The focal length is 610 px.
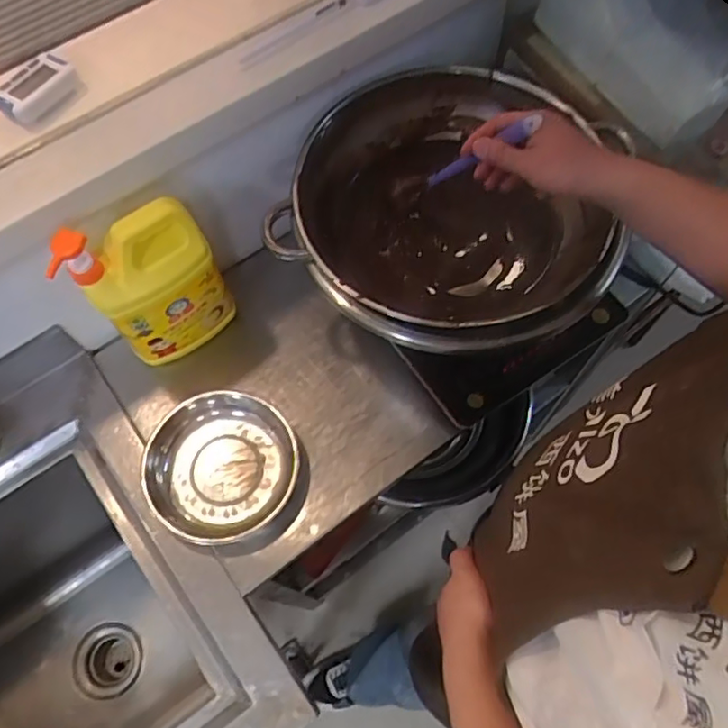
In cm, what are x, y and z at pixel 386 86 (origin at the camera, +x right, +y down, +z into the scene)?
(2.8, -33.8, 75.1)

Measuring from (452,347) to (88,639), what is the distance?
0.83 meters

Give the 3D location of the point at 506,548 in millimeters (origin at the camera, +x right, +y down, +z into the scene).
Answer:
(111, 143, 478)

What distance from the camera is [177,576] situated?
71.4cm

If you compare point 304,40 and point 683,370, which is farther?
point 304,40

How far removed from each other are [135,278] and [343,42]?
0.34 m

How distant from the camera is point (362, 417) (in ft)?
2.60

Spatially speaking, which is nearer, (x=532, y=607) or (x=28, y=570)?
(x=532, y=607)

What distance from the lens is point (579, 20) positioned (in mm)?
820

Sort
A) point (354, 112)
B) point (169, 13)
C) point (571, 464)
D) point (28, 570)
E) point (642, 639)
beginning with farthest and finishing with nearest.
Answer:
point (28, 570) > point (354, 112) > point (169, 13) > point (571, 464) > point (642, 639)

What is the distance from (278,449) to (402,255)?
11.32 inches

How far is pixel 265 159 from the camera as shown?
74.6 cm

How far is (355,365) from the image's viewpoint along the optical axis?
0.82m

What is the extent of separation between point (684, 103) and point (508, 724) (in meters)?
0.68

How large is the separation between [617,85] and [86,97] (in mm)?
618

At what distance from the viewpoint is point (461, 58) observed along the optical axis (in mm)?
810

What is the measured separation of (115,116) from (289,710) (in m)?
0.65

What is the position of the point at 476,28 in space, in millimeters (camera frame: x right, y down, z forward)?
(142, -424, 776)

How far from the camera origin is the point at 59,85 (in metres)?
0.61

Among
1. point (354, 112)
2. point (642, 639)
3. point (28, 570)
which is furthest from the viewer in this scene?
point (28, 570)

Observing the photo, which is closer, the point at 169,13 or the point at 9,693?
the point at 169,13

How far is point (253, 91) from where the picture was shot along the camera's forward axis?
641 millimetres

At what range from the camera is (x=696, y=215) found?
20.60 inches
